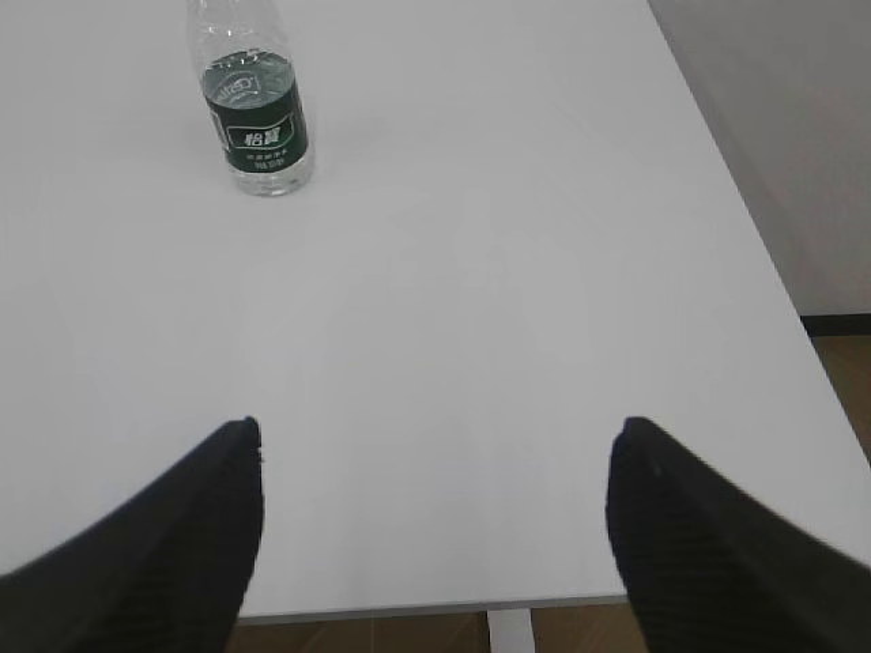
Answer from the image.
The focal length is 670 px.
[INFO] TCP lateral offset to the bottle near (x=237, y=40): Left: 0.106 m.
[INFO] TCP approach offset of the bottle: 0.319 m.
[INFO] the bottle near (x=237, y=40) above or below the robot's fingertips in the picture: Above.
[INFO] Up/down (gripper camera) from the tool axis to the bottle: Up.
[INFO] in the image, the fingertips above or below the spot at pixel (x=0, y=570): Above.
